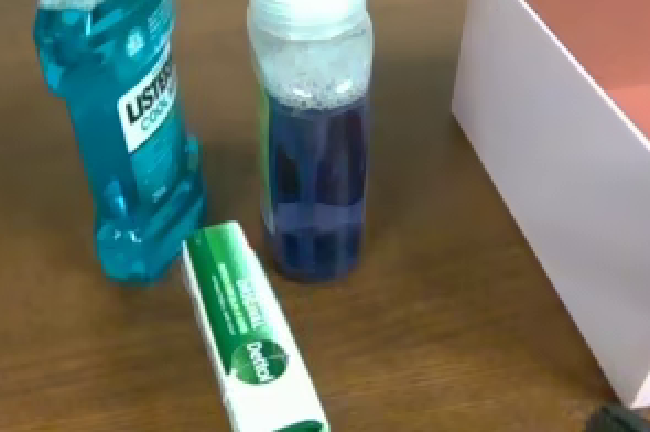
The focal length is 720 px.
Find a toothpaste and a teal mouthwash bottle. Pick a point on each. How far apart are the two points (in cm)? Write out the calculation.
Toothpaste: pixel (265, 380), depth ≈ 21.2 cm
Teal mouthwash bottle: pixel (102, 29), depth ≈ 23.8 cm
Gap in the image plane ≈ 12.2 cm
Depth gap = 23.8 − 21.2 = 2.6 cm
Distance = √(gap in the image plane² + depth gap²) = √(12.2² + 2.6²) = 12.5 cm
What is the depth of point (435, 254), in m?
0.32
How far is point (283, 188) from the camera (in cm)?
28.4
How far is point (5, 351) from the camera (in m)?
0.30
